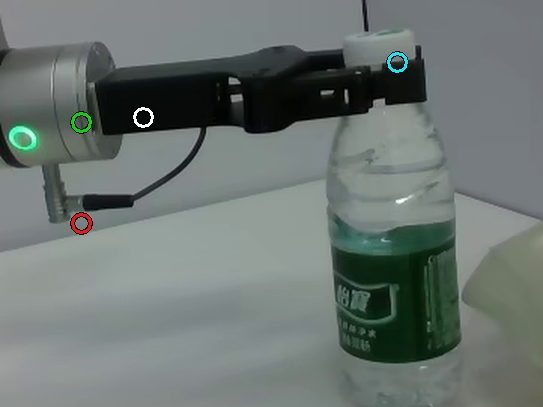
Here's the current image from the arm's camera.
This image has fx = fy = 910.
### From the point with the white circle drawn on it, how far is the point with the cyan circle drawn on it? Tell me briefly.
Straight line: 113mm.

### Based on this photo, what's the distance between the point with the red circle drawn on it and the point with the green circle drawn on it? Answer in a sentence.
That's roughly 412mm.

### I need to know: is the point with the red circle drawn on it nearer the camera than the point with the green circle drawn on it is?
no

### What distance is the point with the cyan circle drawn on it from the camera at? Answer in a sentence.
It's 389mm away.

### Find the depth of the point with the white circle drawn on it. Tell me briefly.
Depth: 401mm.

